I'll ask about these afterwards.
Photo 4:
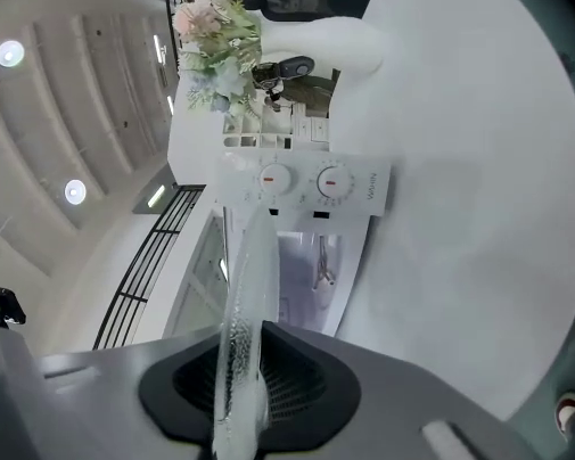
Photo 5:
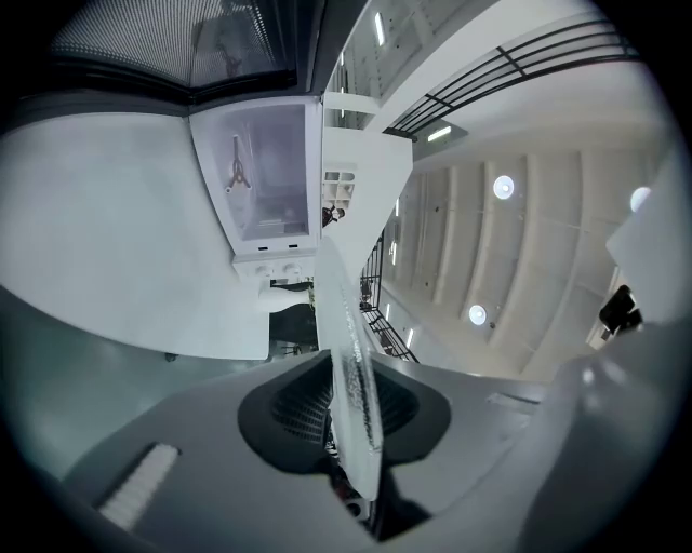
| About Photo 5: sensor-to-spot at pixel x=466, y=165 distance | 14 feet |
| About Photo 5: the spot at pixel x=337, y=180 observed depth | 9 feet |
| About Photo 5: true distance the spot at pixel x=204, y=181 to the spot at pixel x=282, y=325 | 3 feet |
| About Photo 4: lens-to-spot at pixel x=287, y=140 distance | 9 feet |
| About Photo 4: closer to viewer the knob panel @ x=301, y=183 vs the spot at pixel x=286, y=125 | The knob panel @ x=301, y=183 |
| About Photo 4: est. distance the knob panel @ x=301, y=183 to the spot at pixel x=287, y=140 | 9 feet |
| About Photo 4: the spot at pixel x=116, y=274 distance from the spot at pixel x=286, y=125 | 14 feet |
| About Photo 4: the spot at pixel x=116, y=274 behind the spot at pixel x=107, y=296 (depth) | 1 foot |
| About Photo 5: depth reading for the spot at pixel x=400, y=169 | 12 feet |
